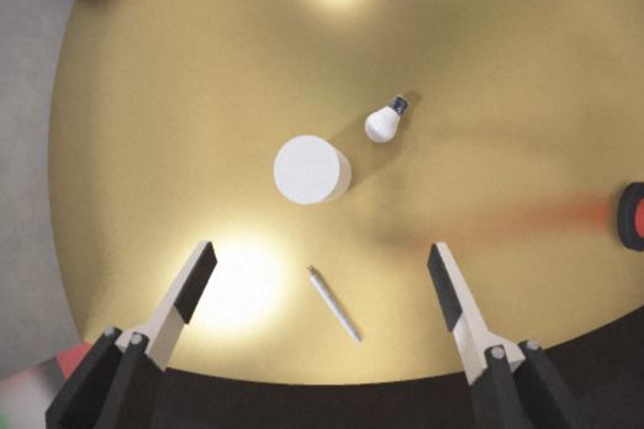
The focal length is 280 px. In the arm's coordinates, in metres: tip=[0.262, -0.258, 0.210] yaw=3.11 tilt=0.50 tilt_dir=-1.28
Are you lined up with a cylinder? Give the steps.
Cylinder: at (311, 170)
Going straight down, the gripper lands at: (357, 220)
Error right in the image ≈ -0.030 m
Error up in the image ≈ 0.047 m
Image right, in the arm's axes = (cos(yaw), sin(yaw)) = (cos(3.11), sin(3.11)) = (-1.000, 0.032)
Image up, in the arm's axes = (-sin(yaw), cos(yaw)) = (-0.032, -1.000)
Move = error right × image right + error up × image up = -0.030 × (-1.000, 0.032) + 0.047 × (-0.032, -1.000) = (0.028, -0.048) m
Goal = tip + move = (0.262, -0.258) + (0.028, -0.048) = (0.290, -0.306) m
Distance to move = √(0.028² + (-0.048)²) = 0.056 m
Lined up (within 0.02 m)? 0.056 ≥ 0.02, so no
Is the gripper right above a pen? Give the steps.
Pen: at (333, 306)
Going straight down, the gripper lands at: (357, 220)
Error right in the image ≈ -0.024 m
Error up in the image ≈ -0.093 m
Image right, in the arm's axes = (cos(yaw), sin(yaw)) = (cos(3.11), sin(3.11)) = (-1.000, 0.032)
Image up, in the arm's axes = (-sin(yaw), cos(yaw)) = (-0.032, -1.000)
Move = error right × image right + error up × image up = -0.024 × (-1.000, 0.032) + (-0.093) × (-0.032, -1.000) = (0.027, 0.092) m
Goal = tip + move = (0.262, -0.258) + (0.027, 0.092) = (0.289, -0.166) m
Distance to move = √(0.027² + 0.092²) = 0.096 m
Lined up (within 0.02 m)? 0.096 ≥ 0.02, so no
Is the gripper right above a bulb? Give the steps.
Bulb: at (386, 120)
Going straight down, the gripper lands at: (357, 220)
Error right in the image ≈ 0.031 m
Error up in the image ≈ 0.096 m
Image right, in the arm's axes = (cos(yaw), sin(yaw)) = (cos(3.11), sin(3.11)) = (-1.000, 0.032)
Image up, in the arm's axes = (-sin(yaw), cos(yaw)) = (-0.032, -1.000)
Move = error right × image right + error up × image up = 0.031 × (-1.000, 0.032) + 0.096 × (-0.032, -1.000) = (-0.034, -0.095) m
Goal = tip + move = (0.262, -0.258) + (-0.034, -0.095) = (0.228, -0.353) m
Distance to move = √((-0.034)² + (-0.095)²) = 0.101 m
Lined up (within 0.02 m)? 0.101 ≥ 0.02, so no
